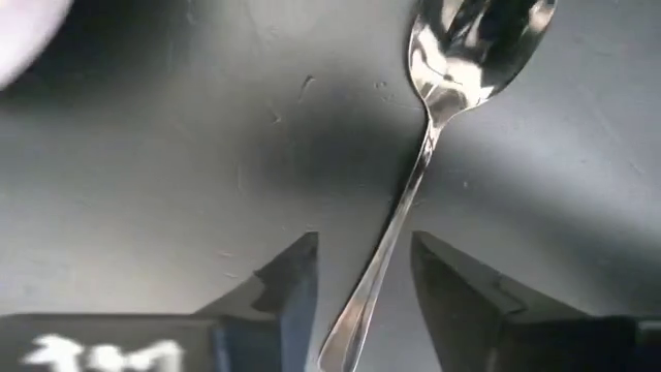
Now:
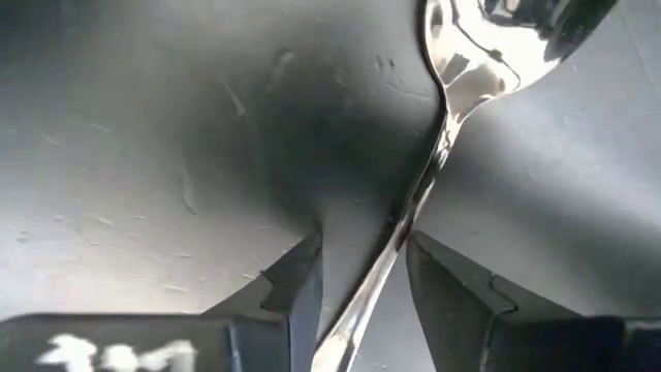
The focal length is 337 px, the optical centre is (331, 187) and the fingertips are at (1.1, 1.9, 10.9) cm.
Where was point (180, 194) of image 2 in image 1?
[234, 186]
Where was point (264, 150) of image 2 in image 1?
[295, 149]
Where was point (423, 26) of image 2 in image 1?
[407, 58]
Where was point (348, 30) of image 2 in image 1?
[354, 63]
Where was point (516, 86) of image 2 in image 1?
[477, 101]
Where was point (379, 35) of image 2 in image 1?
[376, 65]
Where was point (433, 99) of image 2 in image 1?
[417, 109]
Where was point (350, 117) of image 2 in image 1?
[356, 122]
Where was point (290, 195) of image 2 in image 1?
[313, 186]
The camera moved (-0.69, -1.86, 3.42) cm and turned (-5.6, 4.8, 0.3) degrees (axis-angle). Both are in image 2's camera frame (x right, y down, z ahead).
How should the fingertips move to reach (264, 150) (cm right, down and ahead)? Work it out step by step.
Same point in image 1: (295, 149)
Lens distortion: small
Corrected for the turn = (295, 149) rotated by (5.6, -4.8, -0.3) degrees = (265, 115)
Parallax in y = 115 - 150 = -35 px
Pixels from centre = 115 - 187 = -72 px
Depth = (focal length * move down - pixels from centre * move ahead) / parallax = (337 * (-1.86) - (-72) * 3.42) / (-35) = (-626.82 - (-246.24)) / (-35) = -380.58 / (-35) = 10.9 cm
Right of the camera = (x - centre x) * depth / focal length = (264 - 331) * 10.9 / 337 = -2.2 cm
Down from the camera = (y - centre y) * depth / focal length = (150 - 187) * 10.9 / 337 = -1.2 cm
From the fingertips = (right, down, depth) - fingertips = (-2.2, -1.2, 10.9) - (1.1, 1.9, 10.9) = (-3.3, -3.1, 0.0) cm
Would closing now pinch that exact spot? no
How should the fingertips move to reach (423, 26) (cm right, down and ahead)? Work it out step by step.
Same point in image 1: (407, 58)
Lens distortion: small
Corrected for the turn = (407, 58) rotated by (5.6, -4.8, -0.3) degrees = (380, 21)
Parallax in x = 380 - 423 = -43 px
Pixels from centre = 380 - 331 = 49 px
Depth = (focal length * move right - pixels from centre * move ahead) / parallax = (337 * (-0.69) - 49 * 3.42) / (-43) = (-232.53 - 167.58) / (-43) = -400.11 / (-43) = 9.3 cm
Right of the camera = (x - centre x) * depth / focal length = (423 - 331) * 9.3 / 337 = 2.5 cm
Down from the camera = (y - centre y) * depth / focal length = (26 - 187) * 9.3 / 337 = -4.4 cm
From the fingertips = (right, down, depth) - fingertips = (2.5, -4.4, 9.3) - (1.1, 1.9, 10.9) = (1.4, -6.3, -1.6) cm
Would closing now pinch that exact spot? no
